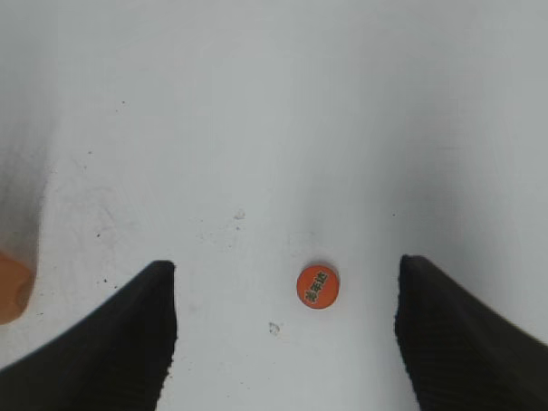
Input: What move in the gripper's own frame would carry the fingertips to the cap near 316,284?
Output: 0.9 in right, 4.0 in down, 5.8 in forward
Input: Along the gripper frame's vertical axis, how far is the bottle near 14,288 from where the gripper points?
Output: 4.6 in down
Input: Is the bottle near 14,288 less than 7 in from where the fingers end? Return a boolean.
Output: False
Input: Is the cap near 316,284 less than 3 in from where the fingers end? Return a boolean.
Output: False
